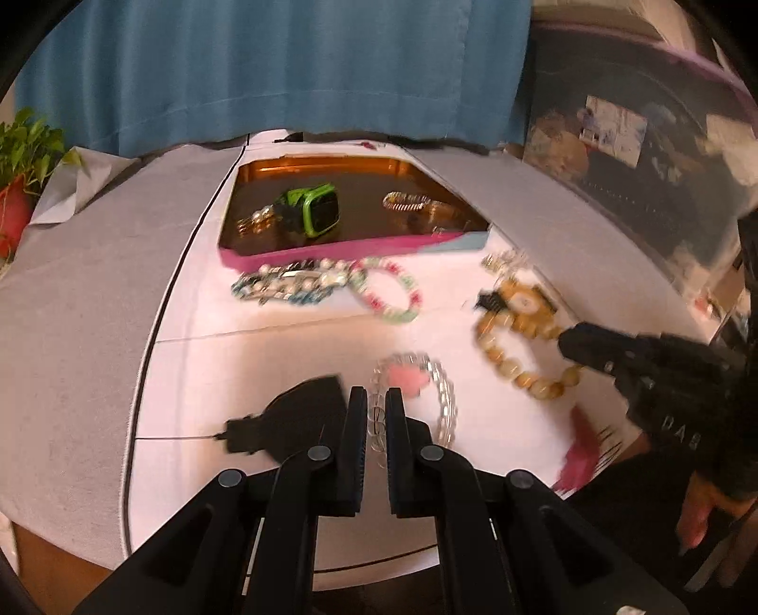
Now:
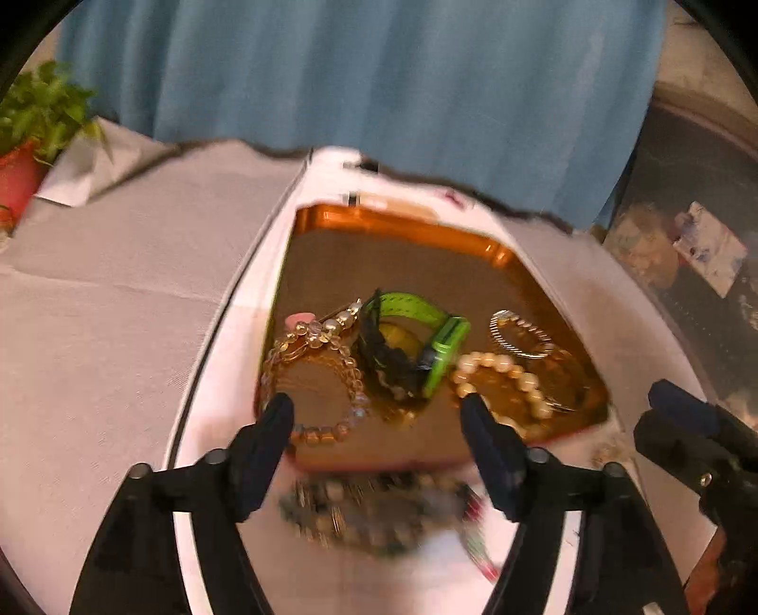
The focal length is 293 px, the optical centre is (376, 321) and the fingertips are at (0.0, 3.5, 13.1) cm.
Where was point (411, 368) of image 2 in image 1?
[295, 211]
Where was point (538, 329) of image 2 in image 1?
[422, 196]
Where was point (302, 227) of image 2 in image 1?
[246, 178]
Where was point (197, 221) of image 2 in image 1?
[170, 194]
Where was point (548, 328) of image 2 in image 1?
[437, 198]
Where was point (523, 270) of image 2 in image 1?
[418, 171]
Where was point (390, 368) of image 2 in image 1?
[285, 216]
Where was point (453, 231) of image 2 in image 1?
[359, 159]
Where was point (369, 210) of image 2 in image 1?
[294, 158]
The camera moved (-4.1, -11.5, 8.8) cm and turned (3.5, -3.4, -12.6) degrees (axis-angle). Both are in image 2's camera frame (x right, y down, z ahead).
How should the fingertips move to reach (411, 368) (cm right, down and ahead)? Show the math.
Match in image 1: (295, 211)
Lens distortion: too large to triangulate
Depth ≈ 14.6 cm
Right of the camera = (x − centre x) × depth / focal length = (411 − 376) × 14.6 / 293 = 1.7 cm
Down from the camera = (y − centre y) × depth / focal length = (368 − 321) × 14.6 / 293 = 2.3 cm
From the fingertips = (right, down, depth) − fingertips = (1.7, 2.3, 14.6) − (0.0, 3.5, 13.1) = (1.7, -1.2, 1.5) cm
Between the fingers? no
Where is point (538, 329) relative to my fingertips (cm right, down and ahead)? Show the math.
Match in image 1: (422, 196)
Lens distortion: too large to triangulate
Depth ≈ 23.1 cm
Right of the camera ≈ 14.3 cm
Down from the camera ≈ 0.7 cm
From the fingertips = (right, down, depth) − fingertips = (14.3, 0.7, 23.1) − (0.0, 3.5, 13.1) = (14.3, -2.8, 10.0) cm
Between the fingers? no
